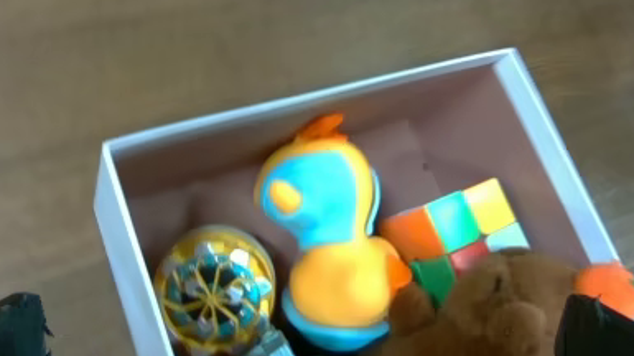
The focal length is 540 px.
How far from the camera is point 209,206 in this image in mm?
264

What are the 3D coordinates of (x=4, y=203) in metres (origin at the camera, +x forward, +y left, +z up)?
(0.229, 0.136, -0.011)

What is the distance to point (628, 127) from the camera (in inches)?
16.11

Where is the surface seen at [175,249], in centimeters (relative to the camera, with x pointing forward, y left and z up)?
(22.1, 5.8, -2.9)

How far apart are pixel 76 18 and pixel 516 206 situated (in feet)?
0.80

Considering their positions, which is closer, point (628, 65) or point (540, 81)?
point (540, 81)

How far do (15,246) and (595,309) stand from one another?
0.22 metres

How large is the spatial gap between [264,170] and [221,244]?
4.2cm

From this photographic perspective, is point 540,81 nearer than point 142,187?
No

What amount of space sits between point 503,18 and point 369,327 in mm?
263

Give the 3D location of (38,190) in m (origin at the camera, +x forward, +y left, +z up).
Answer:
(0.236, 0.124, -0.005)

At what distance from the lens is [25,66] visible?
0.25m

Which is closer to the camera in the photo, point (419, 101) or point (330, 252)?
point (330, 252)

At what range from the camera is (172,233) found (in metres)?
0.25

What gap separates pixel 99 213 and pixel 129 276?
5.4cm

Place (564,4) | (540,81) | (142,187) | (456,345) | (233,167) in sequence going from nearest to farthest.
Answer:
(456,345) < (142,187) < (233,167) < (540,81) < (564,4)

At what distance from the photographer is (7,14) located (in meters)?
0.25

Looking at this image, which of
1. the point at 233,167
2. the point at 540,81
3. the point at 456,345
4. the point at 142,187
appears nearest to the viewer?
the point at 456,345

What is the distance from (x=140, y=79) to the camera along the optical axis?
268mm

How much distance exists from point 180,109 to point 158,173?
61 mm

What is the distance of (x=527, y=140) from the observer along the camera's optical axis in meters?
0.25

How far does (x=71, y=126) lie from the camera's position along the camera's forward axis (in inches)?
9.79

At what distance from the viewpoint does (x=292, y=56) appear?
1.010ft
